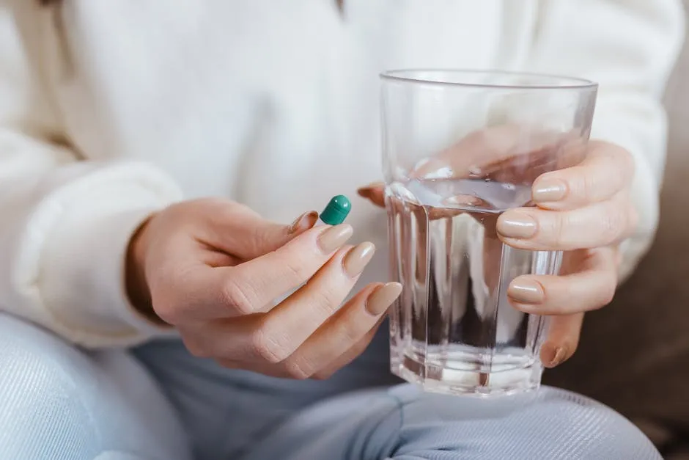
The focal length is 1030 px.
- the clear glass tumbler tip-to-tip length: 120 mm
